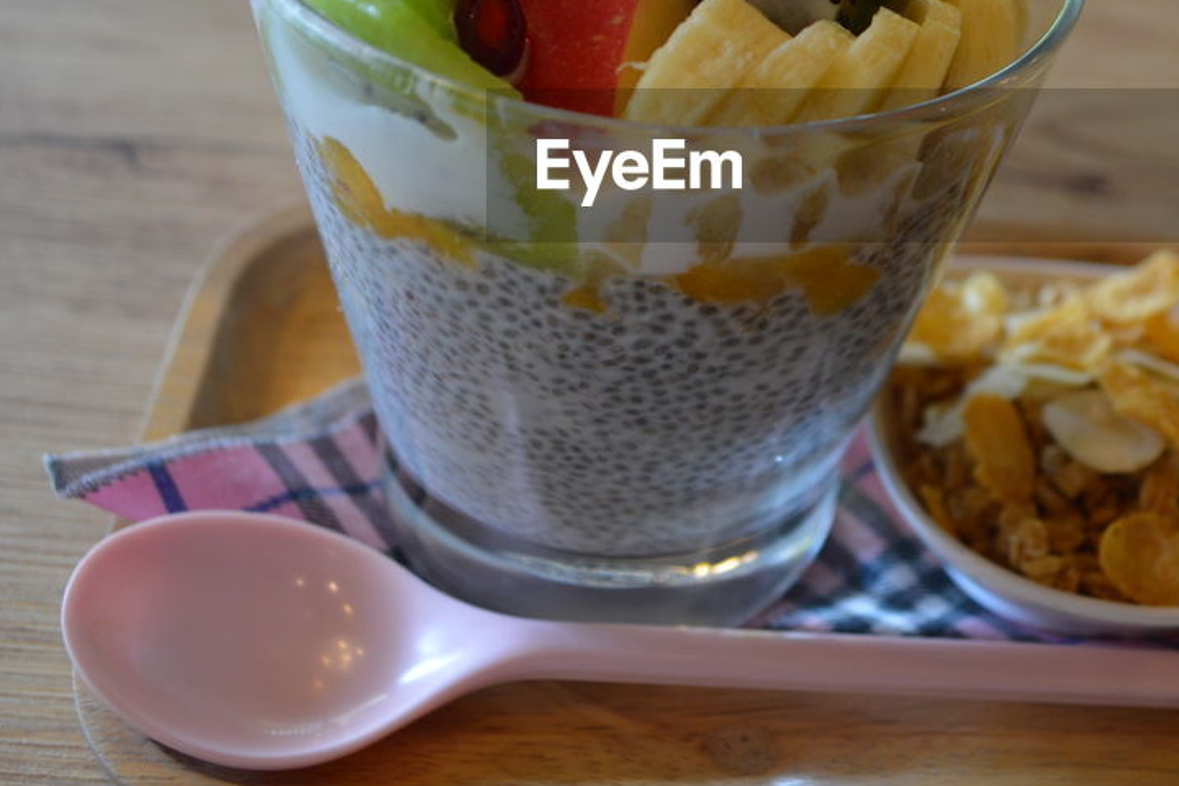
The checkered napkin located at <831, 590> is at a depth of 29 centimetres.
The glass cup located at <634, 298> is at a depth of 24 centimetres.
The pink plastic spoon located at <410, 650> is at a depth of 26 centimetres.
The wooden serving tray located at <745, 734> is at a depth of 26 centimetres.
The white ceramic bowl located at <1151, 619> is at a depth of 27 centimetres.
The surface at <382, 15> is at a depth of 22 centimetres.
